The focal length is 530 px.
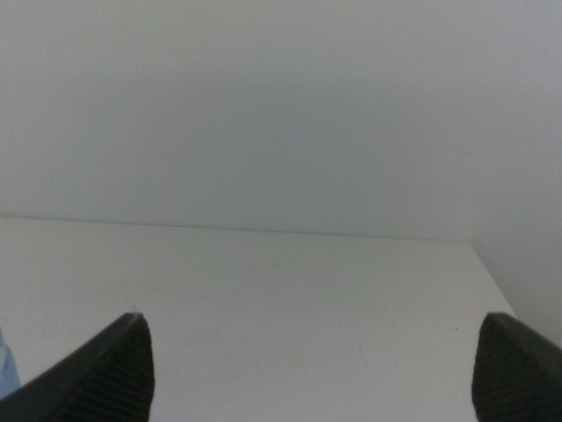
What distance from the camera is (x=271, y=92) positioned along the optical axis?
2.013ft

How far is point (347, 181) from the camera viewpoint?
646 millimetres

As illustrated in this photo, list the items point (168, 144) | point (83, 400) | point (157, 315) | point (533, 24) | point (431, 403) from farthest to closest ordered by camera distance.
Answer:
point (168, 144) > point (533, 24) > point (157, 315) > point (431, 403) > point (83, 400)

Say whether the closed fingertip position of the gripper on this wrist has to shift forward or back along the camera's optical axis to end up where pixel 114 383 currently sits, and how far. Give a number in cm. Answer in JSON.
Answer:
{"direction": "back", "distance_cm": 2.3}

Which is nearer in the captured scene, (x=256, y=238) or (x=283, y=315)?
(x=283, y=315)

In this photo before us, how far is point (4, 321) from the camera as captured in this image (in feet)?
1.502

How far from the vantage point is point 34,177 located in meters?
0.675

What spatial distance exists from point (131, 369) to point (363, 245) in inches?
21.70

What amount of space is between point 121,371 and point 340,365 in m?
0.344

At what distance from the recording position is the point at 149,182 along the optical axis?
667mm

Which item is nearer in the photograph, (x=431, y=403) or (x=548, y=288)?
(x=431, y=403)

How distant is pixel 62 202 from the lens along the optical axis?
0.685 metres

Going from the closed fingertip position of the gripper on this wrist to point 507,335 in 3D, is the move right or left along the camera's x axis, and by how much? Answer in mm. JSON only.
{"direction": "right", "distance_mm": 36}

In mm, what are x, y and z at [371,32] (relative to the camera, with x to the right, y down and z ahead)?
(100, -196, 581)

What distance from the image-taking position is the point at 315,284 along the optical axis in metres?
0.544

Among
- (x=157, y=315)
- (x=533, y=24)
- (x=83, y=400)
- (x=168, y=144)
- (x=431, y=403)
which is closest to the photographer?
(x=83, y=400)

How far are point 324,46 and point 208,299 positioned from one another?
0.304m

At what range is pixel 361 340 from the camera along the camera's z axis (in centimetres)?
45.5

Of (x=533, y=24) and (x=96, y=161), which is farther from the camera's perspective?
(x=96, y=161)

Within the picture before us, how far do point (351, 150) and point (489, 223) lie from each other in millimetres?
194

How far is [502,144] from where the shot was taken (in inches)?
24.16

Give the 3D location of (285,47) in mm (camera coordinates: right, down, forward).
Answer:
(5, -183, 594)

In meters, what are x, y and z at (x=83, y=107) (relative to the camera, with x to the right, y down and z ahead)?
(-0.235, -0.124, 0.637)

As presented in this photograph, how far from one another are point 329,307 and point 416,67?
28.7cm

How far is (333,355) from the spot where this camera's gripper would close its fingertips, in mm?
327

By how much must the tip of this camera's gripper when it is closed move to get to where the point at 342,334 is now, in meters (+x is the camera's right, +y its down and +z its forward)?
(0.046, 0.076, 0.343)

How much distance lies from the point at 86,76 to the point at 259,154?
22.0 cm
